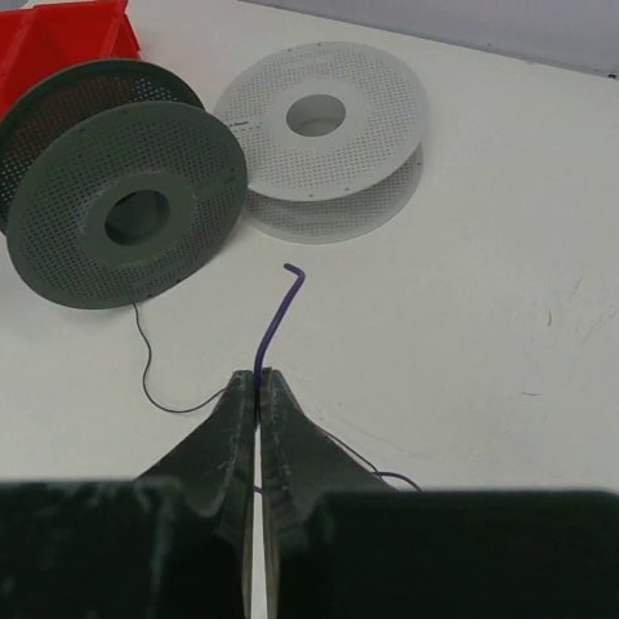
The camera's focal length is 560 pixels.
(1) Which way must the camera pan, left or right, for the disc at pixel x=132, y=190 to arrive at the middle of the frame?
(a) right
(b) left
Solution: b
(2) Cropping away the half of the image with the disc, which half would be kept, right or left?
(a) right
(b) left
Solution: a
